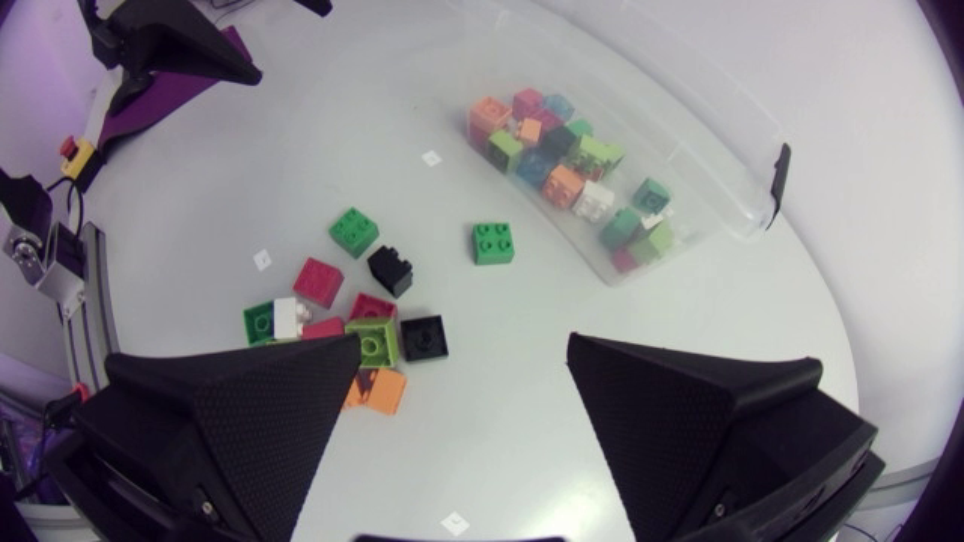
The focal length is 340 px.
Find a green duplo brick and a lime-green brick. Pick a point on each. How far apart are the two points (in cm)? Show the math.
Green duplo brick: at (353, 232), depth: about 27.8 cm
Lime-green brick: at (372, 328), depth: about 22.7 cm
Difference in the image plane: about 7.7 cm
Depth difference = 27.8 - 22.7 = 5.1 cm
Straight-line distance = sqrt(difference in the image plane^2 + depth difference^2) = sqrt(7.7^2 + 5.1^2) = 9.2 cm
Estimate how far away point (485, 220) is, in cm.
32.3
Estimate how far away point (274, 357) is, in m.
0.063
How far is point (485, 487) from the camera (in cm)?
22.2
